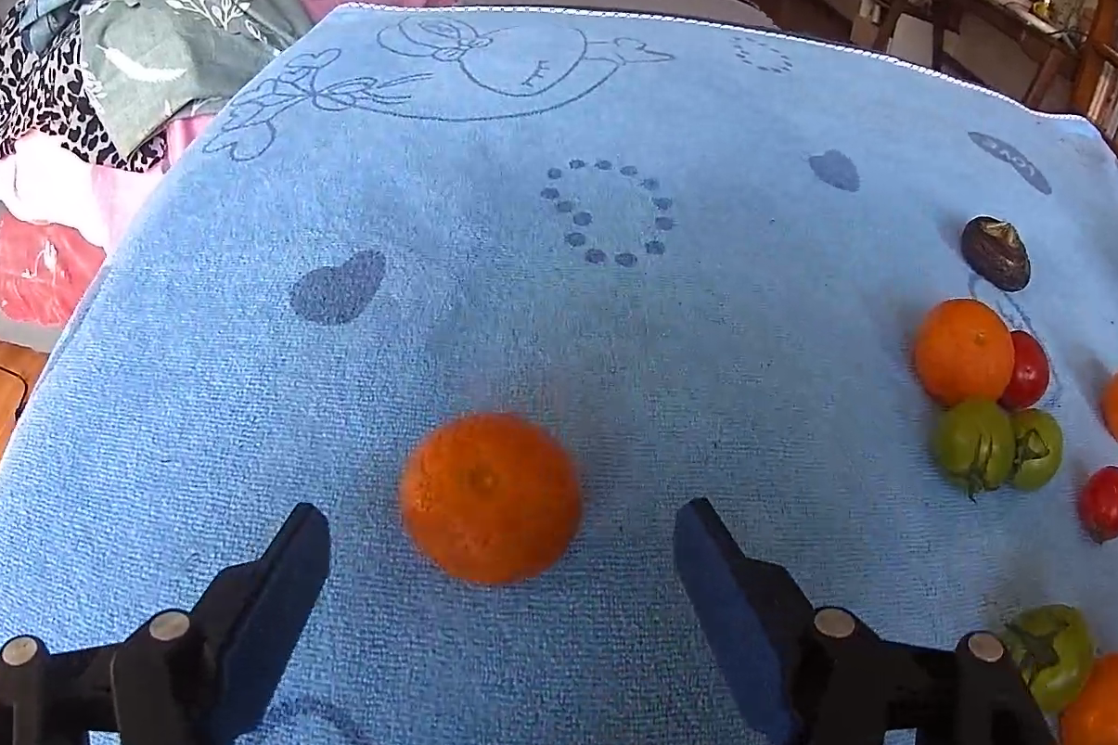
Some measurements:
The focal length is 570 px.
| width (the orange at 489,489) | 38 mm |
